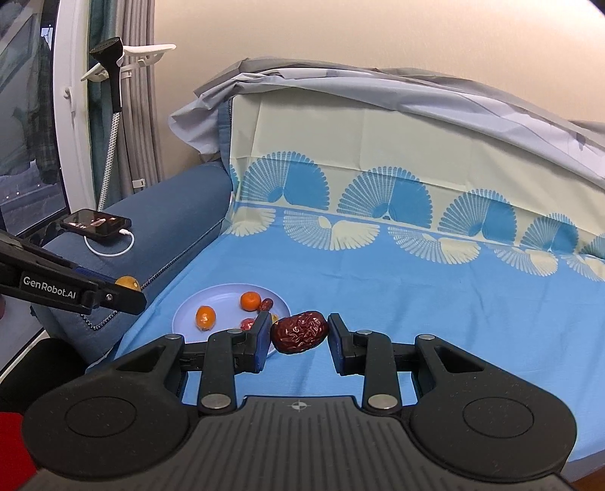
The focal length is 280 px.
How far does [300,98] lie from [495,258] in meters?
0.716

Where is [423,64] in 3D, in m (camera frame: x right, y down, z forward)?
(0.398, -0.617, 0.706)

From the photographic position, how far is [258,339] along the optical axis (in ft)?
0.348

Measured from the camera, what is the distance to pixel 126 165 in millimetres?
882

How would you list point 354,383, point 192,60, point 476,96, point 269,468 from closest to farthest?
1. point 269,468
2. point 354,383
3. point 476,96
4. point 192,60

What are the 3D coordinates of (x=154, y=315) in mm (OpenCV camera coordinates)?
(-266, 113, 457)

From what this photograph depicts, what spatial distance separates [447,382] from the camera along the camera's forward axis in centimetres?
6.1

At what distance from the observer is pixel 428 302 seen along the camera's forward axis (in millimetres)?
514

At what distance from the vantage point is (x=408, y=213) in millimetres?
768

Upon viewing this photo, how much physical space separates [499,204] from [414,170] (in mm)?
291

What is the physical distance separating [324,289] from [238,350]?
0.475 meters

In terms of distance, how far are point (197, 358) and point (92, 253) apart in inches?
16.72

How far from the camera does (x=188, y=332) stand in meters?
0.434

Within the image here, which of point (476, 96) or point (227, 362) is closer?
point (227, 362)

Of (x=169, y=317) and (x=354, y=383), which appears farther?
(x=169, y=317)

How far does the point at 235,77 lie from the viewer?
73.6 centimetres

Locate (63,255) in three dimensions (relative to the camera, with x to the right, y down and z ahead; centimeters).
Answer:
(-39.1, 0.4, 34.3)

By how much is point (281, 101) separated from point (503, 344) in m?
0.822

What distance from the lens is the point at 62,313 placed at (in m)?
0.296

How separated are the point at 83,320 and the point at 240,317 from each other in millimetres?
271

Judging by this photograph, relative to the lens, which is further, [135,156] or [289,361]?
[135,156]

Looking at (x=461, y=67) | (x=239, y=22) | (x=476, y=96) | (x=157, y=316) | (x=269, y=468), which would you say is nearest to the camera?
(x=269, y=468)

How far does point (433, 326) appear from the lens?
0.453 metres
